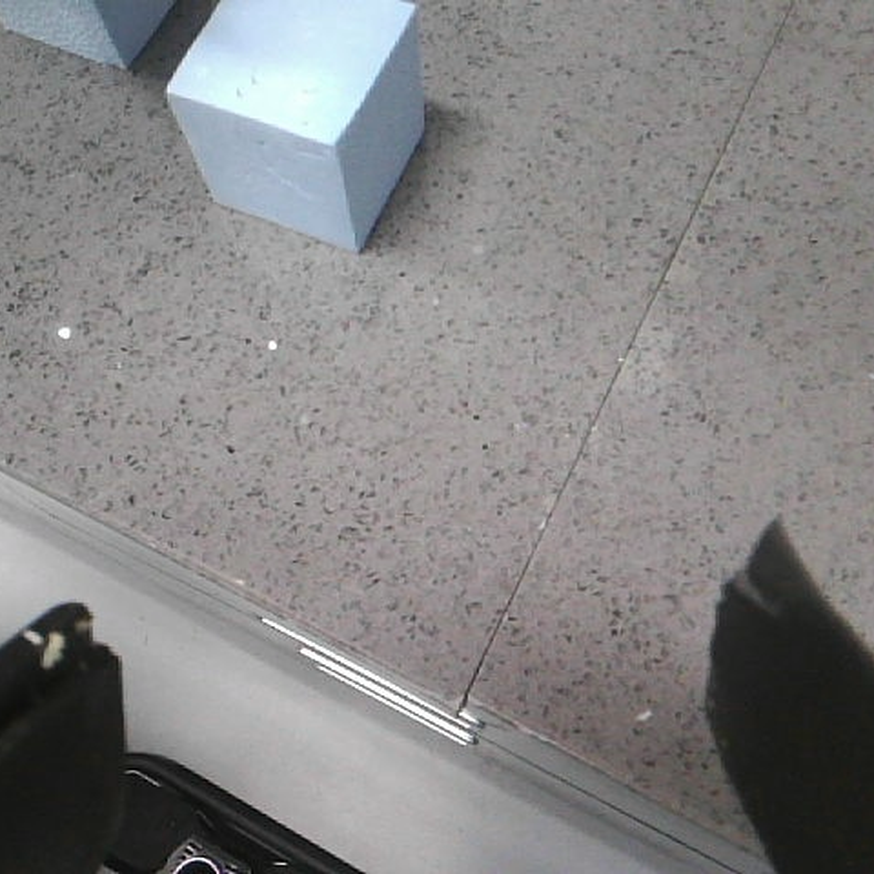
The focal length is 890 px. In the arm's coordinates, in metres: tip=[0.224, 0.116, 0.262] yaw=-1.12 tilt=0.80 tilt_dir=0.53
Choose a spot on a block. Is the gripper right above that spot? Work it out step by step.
Block: at (295, 95)
Where the gripper would land: (483, 821)
Error right in the image ≈ -0.039 m
Error up in the image ≈ 0.182 m
Image right, in the arm's axes = (cos(yaw), sin(yaw)) = (cos(-1.12), sin(-1.12)) = (0.436, -0.900)
Image up, in the arm's axes = (-sin(yaw), cos(yaw)) = (0.900, 0.436)
Move = error right × image right + error up × image up = -0.039 × (0.436, -0.900) + 0.182 × (0.900, 0.436) = (0.147, 0.114) m
New position = tip + move = (0.224, 0.116) + (0.147, 0.114) = (0.371, 0.230) m
Length of the move = √(0.147² + 0.114²) = 0.186 m
Lined up (within 0.02 m)? 0.186 ≥ 0.02, so no
